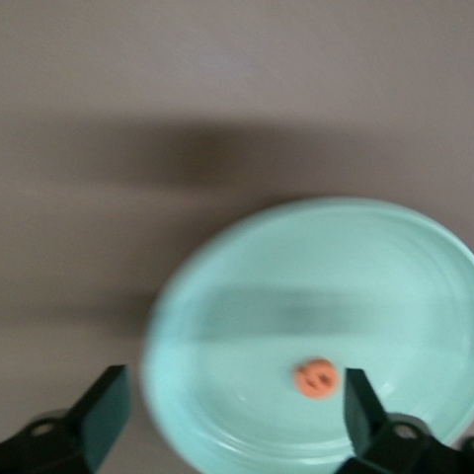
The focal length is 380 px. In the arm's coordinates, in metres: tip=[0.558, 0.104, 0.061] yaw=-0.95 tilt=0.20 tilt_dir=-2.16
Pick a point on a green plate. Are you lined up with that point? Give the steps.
Green plate: pixel (362, 283)
Spot straight below the gripper: (237, 313)
Offset right in the image ≈ 0.072 m
Offset up in the image ≈ 0.015 m
Image right, in the arm's axes = (cos(yaw), sin(yaw)) = (cos(-0.95), sin(-0.95)) = (0.582, -0.813)
Image up, in the arm's axes = (-sin(yaw), cos(yaw)) = (0.813, 0.582)
Move = offset right × image right + offset up × image up = 0.072 × (0.582, -0.813) + 0.015 × (0.813, 0.582) = (0.054, -0.050) m
Goal = tip + move = (0.558, 0.104) + (0.054, -0.050) = (0.612, 0.054) m
Distance to move = √(0.054² + (-0.050)²) = 0.074 m
Lined up (within 0.02 m)? 0.074 ≥ 0.02, so no
